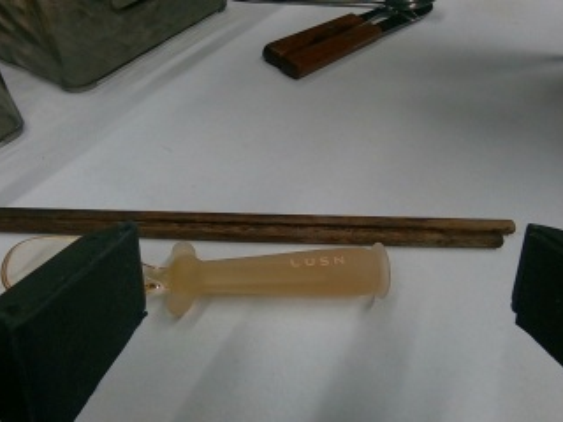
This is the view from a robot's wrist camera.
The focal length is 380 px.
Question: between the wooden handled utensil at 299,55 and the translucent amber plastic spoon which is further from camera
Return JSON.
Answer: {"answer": "wooden handled utensil"}

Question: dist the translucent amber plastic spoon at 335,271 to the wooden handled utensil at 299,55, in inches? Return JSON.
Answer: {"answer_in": 6}

